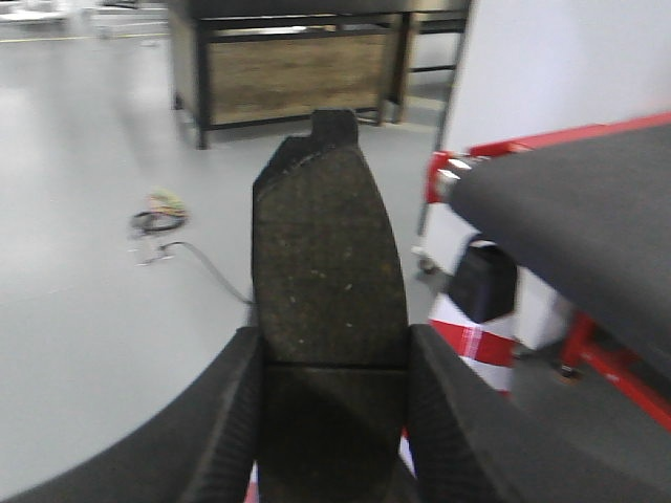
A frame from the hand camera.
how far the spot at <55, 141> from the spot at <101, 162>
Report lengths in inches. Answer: About 14.5 inches apart.
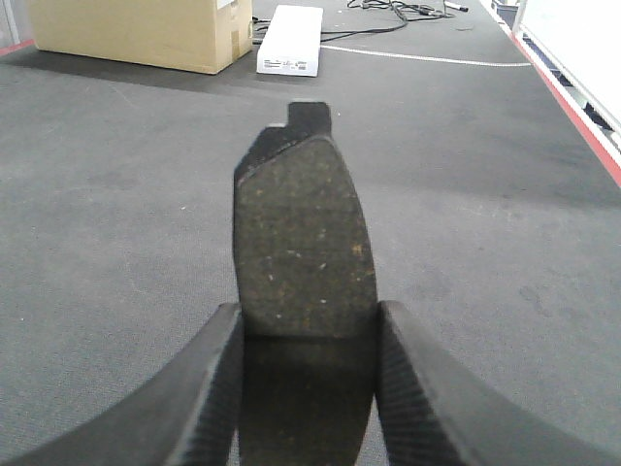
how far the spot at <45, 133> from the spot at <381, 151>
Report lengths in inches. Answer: About 21.3 inches apart.
